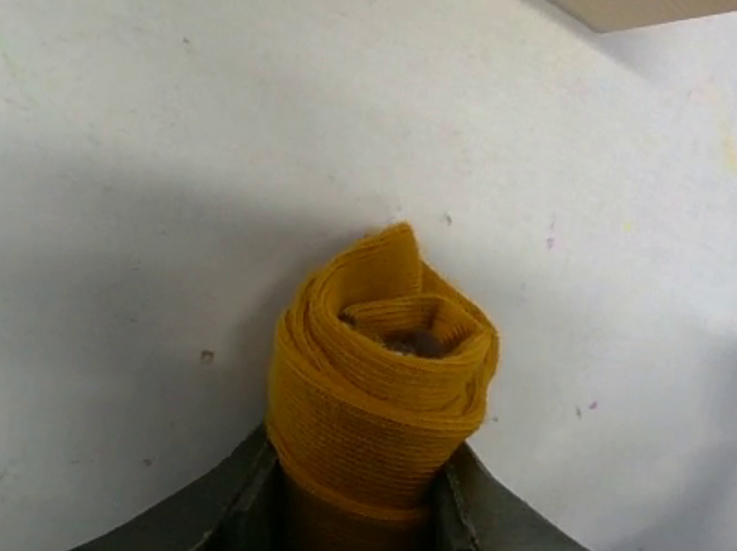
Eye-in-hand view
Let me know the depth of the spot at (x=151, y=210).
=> Approximately 13.2 cm.
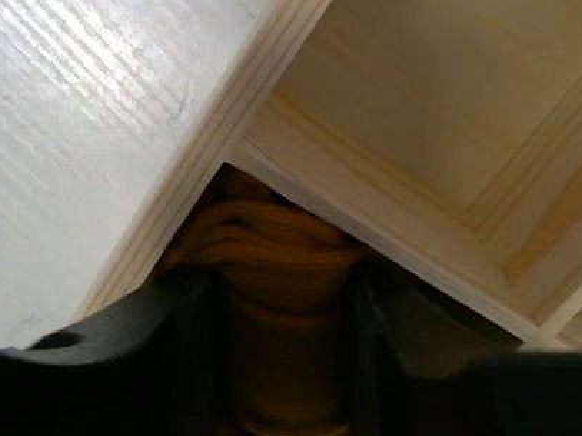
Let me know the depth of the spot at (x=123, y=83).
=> Approximately 14.3 cm.
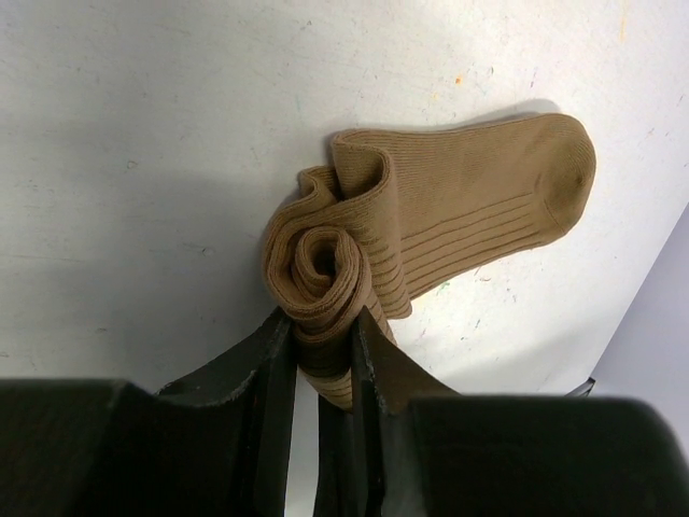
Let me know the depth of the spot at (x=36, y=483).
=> Approximately 3.0 cm.
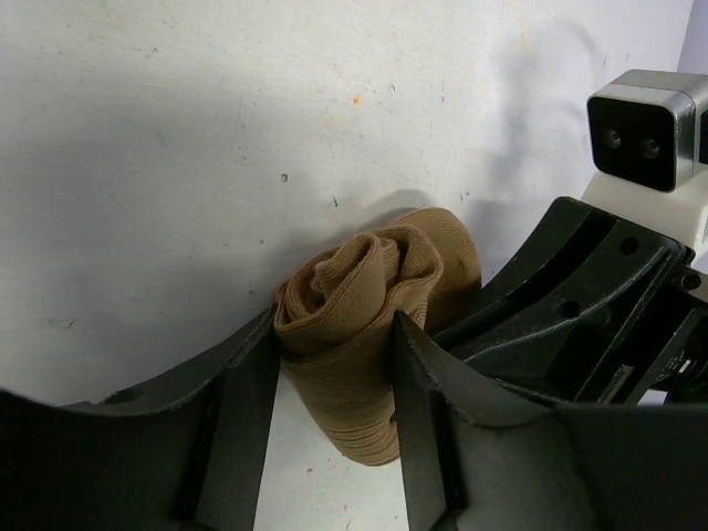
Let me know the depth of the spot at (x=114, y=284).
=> Approximately 11.4 cm.
